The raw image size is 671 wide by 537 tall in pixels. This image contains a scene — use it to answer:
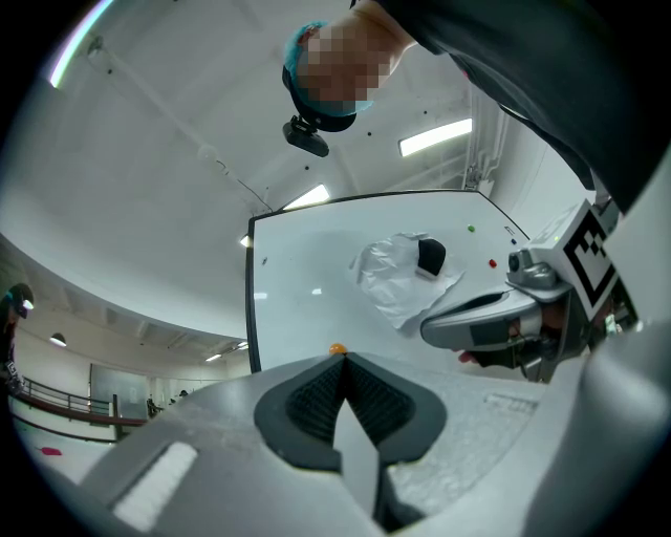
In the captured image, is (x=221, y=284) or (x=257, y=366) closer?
(x=257, y=366)

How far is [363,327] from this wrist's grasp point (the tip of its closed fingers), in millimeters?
195

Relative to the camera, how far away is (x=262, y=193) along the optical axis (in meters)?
2.126

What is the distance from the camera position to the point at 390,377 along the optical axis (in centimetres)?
6.7

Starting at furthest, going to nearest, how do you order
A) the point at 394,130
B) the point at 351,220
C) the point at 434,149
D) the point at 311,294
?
the point at 434,149 → the point at 394,130 → the point at 351,220 → the point at 311,294

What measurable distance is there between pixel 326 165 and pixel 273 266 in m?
2.347

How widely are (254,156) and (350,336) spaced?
2492 millimetres

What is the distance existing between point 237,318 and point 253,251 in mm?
3090

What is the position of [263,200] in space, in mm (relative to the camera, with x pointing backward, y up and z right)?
(-2186, 1080, -1153)

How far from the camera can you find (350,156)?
6.866 ft

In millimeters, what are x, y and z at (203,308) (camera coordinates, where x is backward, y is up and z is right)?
(-2144, -639, -2257)

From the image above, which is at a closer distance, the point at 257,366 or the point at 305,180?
the point at 257,366

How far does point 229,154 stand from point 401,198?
7.699 feet

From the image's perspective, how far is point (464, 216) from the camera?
525 mm

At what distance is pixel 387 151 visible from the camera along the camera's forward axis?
6.967 ft

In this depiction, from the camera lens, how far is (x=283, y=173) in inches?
79.74

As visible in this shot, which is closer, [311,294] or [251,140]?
[311,294]

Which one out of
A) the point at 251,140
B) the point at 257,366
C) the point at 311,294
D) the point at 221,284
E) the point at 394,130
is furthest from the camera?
the point at 221,284

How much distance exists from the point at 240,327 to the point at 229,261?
4.313ft

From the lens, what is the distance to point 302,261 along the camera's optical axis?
38.3 cm

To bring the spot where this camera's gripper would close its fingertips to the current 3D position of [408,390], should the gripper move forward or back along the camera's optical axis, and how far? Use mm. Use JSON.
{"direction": "back", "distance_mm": 58}

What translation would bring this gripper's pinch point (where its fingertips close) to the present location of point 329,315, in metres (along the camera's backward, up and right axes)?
(-0.198, -0.035, -0.026)

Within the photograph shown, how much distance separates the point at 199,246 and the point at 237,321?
1.557 meters

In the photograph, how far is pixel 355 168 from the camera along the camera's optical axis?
225.2 cm

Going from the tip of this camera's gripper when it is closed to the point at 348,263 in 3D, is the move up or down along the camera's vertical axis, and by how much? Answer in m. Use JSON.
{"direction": "up", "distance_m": 0.070}

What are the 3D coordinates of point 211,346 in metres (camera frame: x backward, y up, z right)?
(-2.546, -1.560, -2.614)

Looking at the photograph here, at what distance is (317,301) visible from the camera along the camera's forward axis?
324 mm
